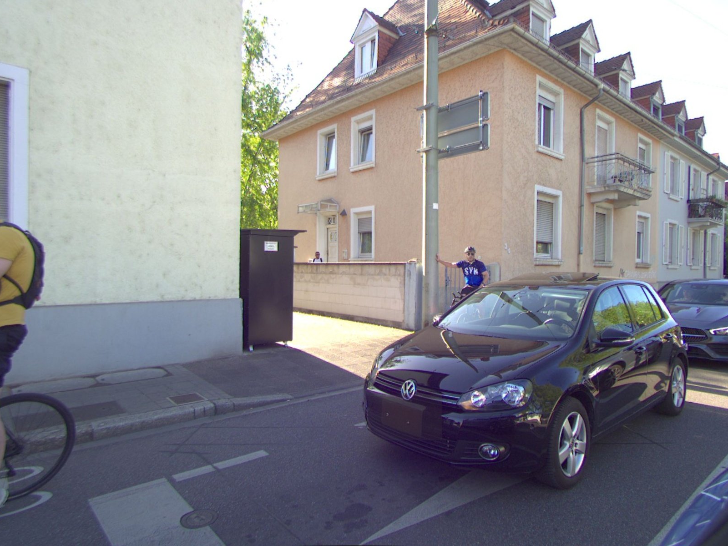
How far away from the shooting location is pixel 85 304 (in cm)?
570

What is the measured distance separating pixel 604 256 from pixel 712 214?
10.7m

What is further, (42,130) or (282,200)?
(282,200)

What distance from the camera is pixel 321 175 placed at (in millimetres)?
18176

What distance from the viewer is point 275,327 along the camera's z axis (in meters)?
7.68

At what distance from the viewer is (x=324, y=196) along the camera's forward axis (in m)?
18.3

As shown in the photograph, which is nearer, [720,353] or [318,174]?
[720,353]

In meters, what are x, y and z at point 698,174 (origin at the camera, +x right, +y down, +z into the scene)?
(18.39, -5.23, 25.31)

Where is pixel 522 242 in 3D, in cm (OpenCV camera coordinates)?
(446, -83, 1286)

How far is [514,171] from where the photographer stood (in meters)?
12.5

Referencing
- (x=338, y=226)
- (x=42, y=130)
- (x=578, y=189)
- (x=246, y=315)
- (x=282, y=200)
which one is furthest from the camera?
(x=282, y=200)

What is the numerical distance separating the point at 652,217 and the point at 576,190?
7.47 metres

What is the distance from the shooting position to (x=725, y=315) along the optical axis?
7568 mm

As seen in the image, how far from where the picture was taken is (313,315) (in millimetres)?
12180

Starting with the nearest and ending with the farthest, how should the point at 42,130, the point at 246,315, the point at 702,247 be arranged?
the point at 42,130 < the point at 246,315 < the point at 702,247

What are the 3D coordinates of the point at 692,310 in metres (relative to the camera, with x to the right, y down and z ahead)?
(5.55, 0.60, 7.80)

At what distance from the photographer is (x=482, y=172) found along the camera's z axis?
1266 cm

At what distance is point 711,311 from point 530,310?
461 centimetres

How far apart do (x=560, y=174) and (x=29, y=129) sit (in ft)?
44.7

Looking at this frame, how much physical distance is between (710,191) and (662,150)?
788 cm

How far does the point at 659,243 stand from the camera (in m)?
20.5

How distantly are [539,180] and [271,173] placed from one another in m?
20.4

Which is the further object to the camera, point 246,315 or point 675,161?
point 675,161
